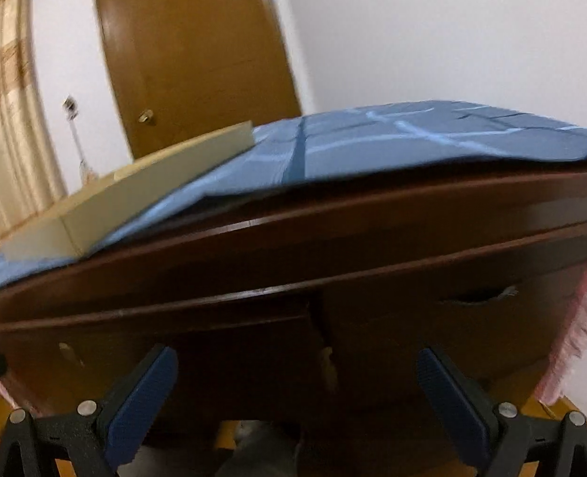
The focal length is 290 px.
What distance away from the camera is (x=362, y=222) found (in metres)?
0.155

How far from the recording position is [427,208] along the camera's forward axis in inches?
5.90

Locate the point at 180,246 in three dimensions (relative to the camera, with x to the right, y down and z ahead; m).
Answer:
(-0.066, 0.004, 0.161)

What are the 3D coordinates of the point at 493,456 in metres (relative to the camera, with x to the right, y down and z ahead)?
(0.056, 0.059, 0.050)

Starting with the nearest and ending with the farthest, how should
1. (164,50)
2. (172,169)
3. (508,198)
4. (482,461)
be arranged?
(482,461)
(508,198)
(172,169)
(164,50)

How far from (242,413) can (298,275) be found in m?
0.138

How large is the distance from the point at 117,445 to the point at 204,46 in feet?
5.318

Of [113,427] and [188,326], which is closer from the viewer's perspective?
[113,427]

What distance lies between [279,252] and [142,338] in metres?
0.120

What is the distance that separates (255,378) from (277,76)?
153.0cm

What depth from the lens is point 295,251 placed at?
16.4 centimetres

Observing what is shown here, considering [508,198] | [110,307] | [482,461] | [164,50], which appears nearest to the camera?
[482,461]

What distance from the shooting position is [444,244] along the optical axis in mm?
161

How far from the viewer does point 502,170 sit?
146 mm

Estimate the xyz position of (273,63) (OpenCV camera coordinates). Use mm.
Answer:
(-108, -926, 1347)

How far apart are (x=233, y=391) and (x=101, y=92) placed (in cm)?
162.2

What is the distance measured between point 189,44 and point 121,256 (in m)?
1.509

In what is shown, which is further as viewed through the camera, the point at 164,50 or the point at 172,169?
the point at 164,50

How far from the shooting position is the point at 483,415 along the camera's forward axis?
2.63 inches

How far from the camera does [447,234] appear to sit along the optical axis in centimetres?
15.8

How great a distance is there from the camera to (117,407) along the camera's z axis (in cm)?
7.2

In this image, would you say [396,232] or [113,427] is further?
[396,232]

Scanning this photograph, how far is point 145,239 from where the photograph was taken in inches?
6.71
